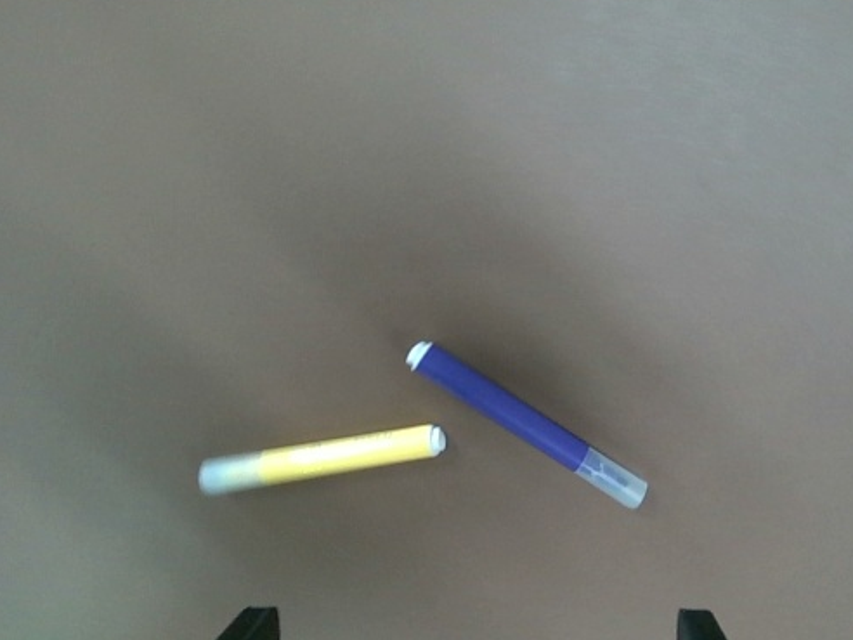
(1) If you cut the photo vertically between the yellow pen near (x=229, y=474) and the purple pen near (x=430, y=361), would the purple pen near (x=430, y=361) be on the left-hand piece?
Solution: No
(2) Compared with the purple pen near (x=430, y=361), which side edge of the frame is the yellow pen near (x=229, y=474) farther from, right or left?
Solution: Right
